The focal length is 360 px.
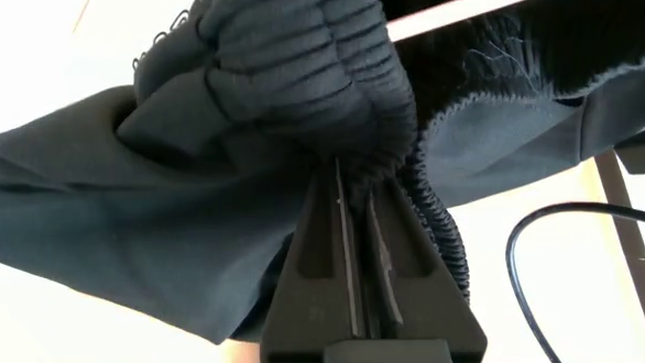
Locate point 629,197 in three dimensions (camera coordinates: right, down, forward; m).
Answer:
(1.007, 0.053, 1.165)

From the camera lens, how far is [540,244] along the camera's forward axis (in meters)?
1.285

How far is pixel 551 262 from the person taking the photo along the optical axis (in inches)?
50.02

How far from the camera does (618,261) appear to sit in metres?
1.277

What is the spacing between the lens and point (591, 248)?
128.7 cm

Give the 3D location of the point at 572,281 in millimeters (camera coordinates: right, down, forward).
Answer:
(887, 353, 1256)

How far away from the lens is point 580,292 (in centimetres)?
124.8

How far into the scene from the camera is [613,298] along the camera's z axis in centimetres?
124.2

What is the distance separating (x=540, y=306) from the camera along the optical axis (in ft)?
4.024

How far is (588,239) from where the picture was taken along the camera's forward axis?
4.250ft

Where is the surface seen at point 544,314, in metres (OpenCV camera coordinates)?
(0.764, 0.457, 1.221)

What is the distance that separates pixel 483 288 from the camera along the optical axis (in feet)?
4.059
